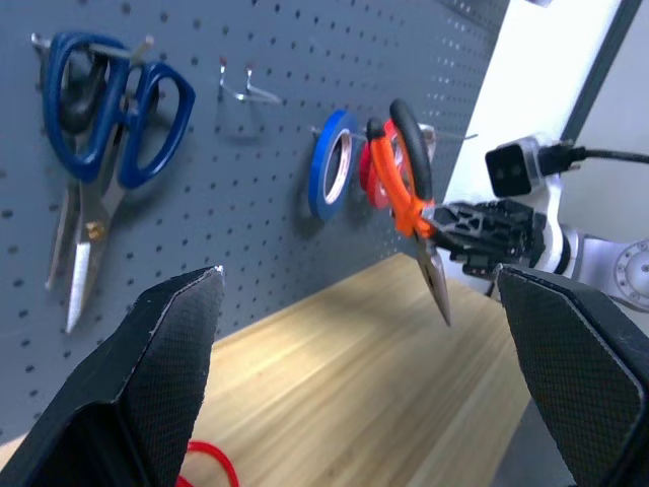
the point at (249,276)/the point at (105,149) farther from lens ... The point at (249,276)
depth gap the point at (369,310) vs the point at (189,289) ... 47.8cm
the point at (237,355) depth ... 43.3cm
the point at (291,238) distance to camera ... 45.5cm
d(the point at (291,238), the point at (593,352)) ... 39.7cm
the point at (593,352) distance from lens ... 6.7cm
